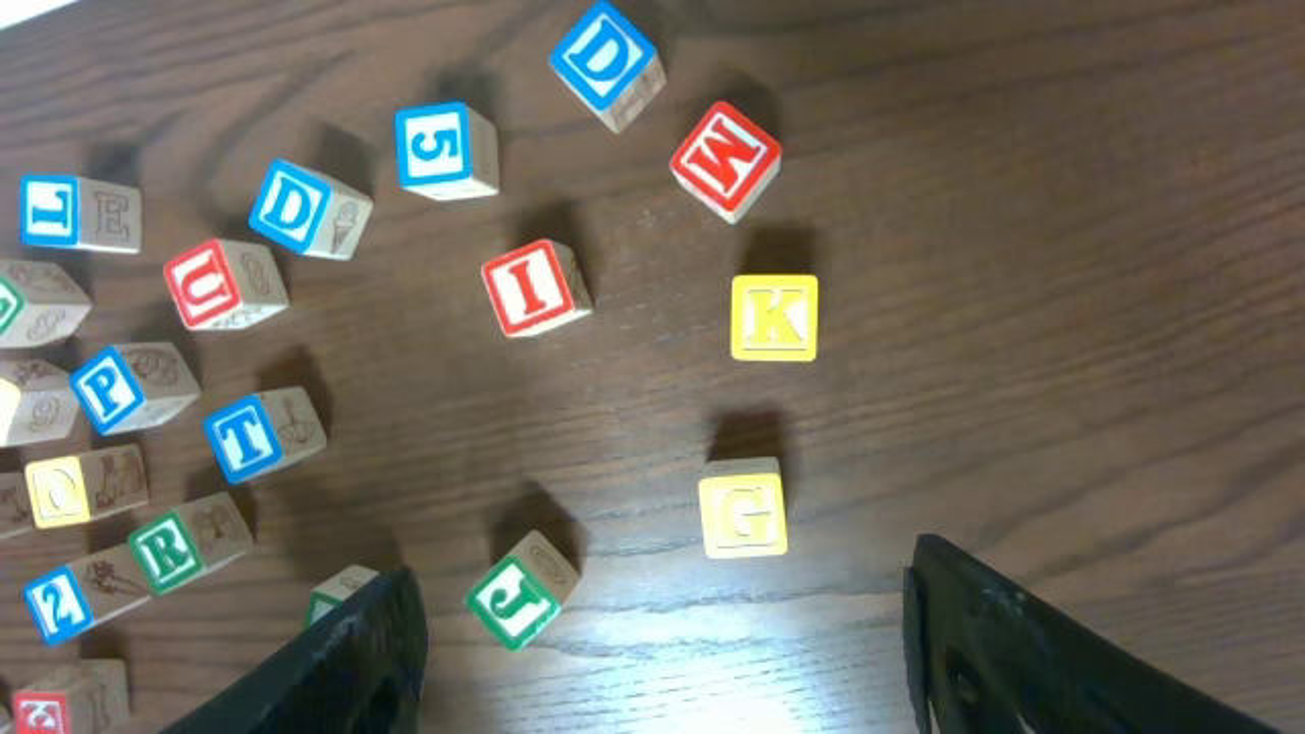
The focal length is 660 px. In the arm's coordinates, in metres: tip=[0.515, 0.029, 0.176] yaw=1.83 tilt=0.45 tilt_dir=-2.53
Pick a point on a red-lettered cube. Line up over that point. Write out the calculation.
Red-lettered cube: pixel (726, 155)
Where the gripper would land: (720, 445)
Error right in the picture ≈ 0.004 m
Error up in the picture ≈ 0.108 m
Picture right, in the arm's axes = (cos(yaw), sin(yaw)) = (cos(1.83), sin(1.83)) = (-0.256, 0.967)
Picture up, in the arm's axes = (-sin(yaw), cos(yaw)) = (-0.967, -0.256)
Move = error right × picture right + error up × picture up = 0.004 × (-0.256, 0.967) + 0.108 × (-0.967, -0.256) = (-0.105, -0.024) m
New position = tip + move = (0.515, 0.029) + (-0.105, -0.024) = (0.410, 0.005) m
Length of the move = √((-0.105)² + (-0.024)²) = 0.108 m
Lined up before moving (within 0.02 m)? 0.108 ≥ 0.02, so no
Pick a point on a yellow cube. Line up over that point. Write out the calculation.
Yellow cube: pixel (777, 298)
Where the gripper would land: (720, 445)
Error right in the picture ≈ 0.021 m
Error up in the picture ≈ 0.057 m
Picture right, in the arm's axes = (cos(yaw), sin(yaw)) = (cos(1.83), sin(1.83)) = (-0.256, 0.967)
Picture up, in the arm's axes = (-sin(yaw), cos(yaw)) = (-0.967, -0.256)
Move = error right × picture right + error up × picture up = 0.021 × (-0.256, 0.967) + 0.057 × (-0.967, -0.256) = (-0.060, 0.006) m
New position = tip + move = (0.515, 0.029) + (-0.060, 0.006) = (0.455, 0.035) m
Length of the move = √((-0.060)² + 0.006²) = 0.060 m
Lined up before moving (within 0.02 m)? 0.060 ≥ 0.02, so no
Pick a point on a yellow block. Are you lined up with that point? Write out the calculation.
Yellow block: pixel (56, 482)
Where the gripper would land: (720, 445)
Error right in the picture ≈ -0.295 m
Error up in the picture ≈ -0.021 m
Picture right, in the arm's axes = (cos(yaw), sin(yaw)) = (cos(1.83), sin(1.83)) = (-0.256, 0.967)
Picture up, in the arm's axes = (-sin(yaw), cos(yaw)) = (-0.967, -0.256)
Move = error right × picture right + error up × picture up = -0.295 × (-0.256, 0.967) + (-0.021) × (-0.967, -0.256) = (0.096, -0.280) m
New position = tip + move = (0.515, 0.029) + (0.096, -0.280) = (0.611, -0.251) m
Length of the move = √(0.096² + (-0.280)²) = 0.296 m
Lined up (within 0.02 m)? 0.296 ≥ 0.02, so no
